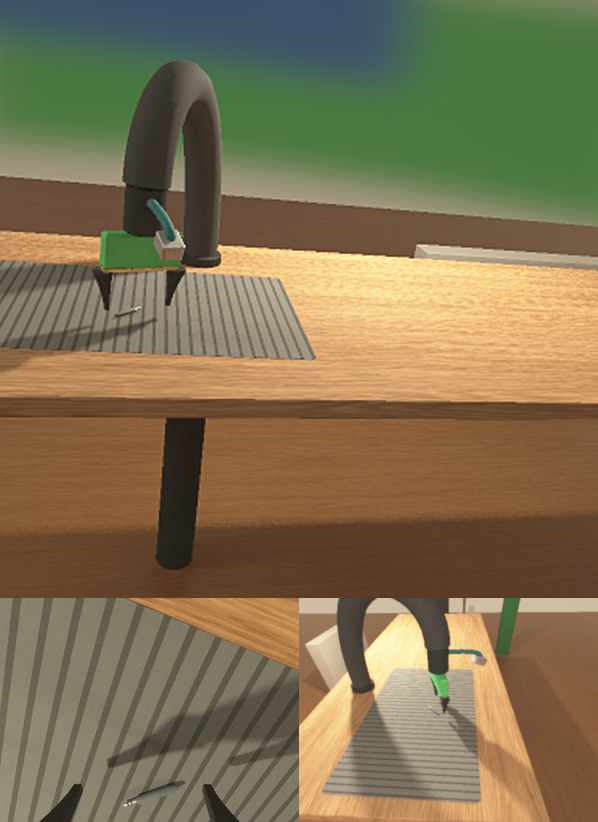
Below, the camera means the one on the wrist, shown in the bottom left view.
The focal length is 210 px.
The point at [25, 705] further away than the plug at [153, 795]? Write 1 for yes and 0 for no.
0
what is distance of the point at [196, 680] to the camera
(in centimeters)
Somewhere near 15.6 centimeters.
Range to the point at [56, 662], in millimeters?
About 151 millimeters.
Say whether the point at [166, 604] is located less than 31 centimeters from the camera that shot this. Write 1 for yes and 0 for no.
1
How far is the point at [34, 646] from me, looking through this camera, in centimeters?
The point at [34, 646] sits about 14.7 centimeters away.
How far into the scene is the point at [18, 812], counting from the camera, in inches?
I'd estimate 8.2 inches.
